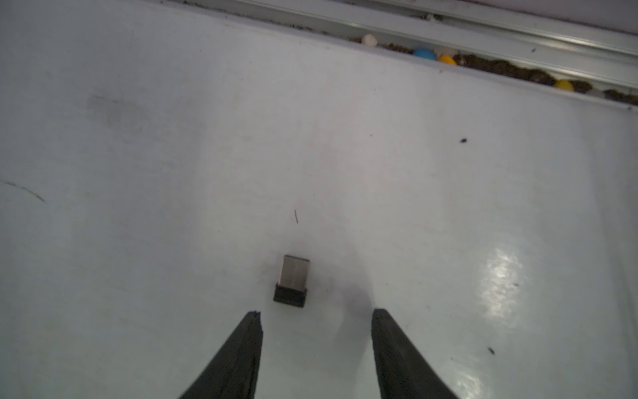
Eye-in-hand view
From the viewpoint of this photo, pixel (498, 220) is 10 cm away.
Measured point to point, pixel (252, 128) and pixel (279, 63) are 3 cm apart.
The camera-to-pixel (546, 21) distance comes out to 10 cm.
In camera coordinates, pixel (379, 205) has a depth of 10 cm.
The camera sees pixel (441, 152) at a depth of 10 cm.
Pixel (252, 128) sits 11 cm from the camera.
